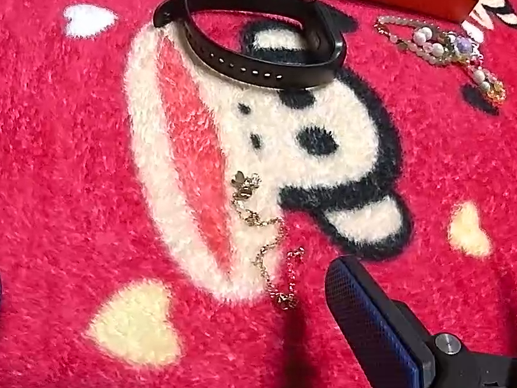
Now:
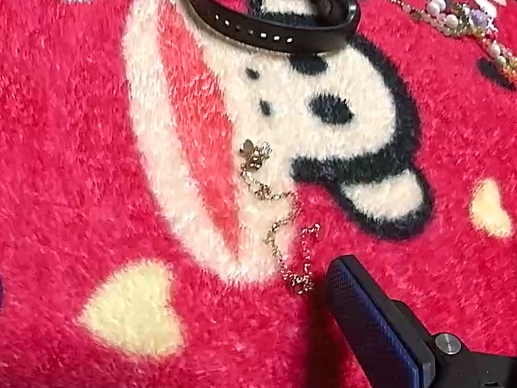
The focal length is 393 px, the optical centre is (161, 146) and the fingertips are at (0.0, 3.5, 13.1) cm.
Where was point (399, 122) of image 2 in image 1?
[381, 151]
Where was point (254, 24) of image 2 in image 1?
[246, 62]
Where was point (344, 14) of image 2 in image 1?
[331, 50]
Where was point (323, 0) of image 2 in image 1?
[312, 36]
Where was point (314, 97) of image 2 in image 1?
[301, 129]
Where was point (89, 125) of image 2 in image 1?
[94, 157]
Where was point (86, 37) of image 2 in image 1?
[90, 73]
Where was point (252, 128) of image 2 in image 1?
[243, 160]
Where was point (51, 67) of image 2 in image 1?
[58, 102]
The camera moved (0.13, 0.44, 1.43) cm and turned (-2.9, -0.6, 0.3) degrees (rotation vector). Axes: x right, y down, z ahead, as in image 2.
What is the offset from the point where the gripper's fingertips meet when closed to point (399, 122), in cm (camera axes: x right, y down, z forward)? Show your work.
Same point in image 1: (381, 151)
Lens distortion: too large to triangulate
Estimated depth ≈ 15.2 cm
Right of the camera ≈ 10.6 cm
Down from the camera ≈ -1.1 cm
Offset = (right, down, depth) - fingertips = (10.6, -1.1, 15.2) - (0.0, 3.5, 13.1) = (10.6, -4.6, 2.1) cm
Is that point where the fingertips would close? no
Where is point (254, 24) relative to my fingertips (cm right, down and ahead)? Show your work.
Same point in image 1: (246, 62)
Lens distortion: too large to triangulate
Estimated depth ≈ 15.9 cm
Right of the camera ≈ 4.0 cm
Down from the camera ≈ -5.2 cm
Offset = (right, down, depth) - fingertips = (4.0, -5.2, 15.9) - (0.0, 3.5, 13.1) = (4.0, -8.7, 2.8) cm
Is that point where the fingertips would close? no
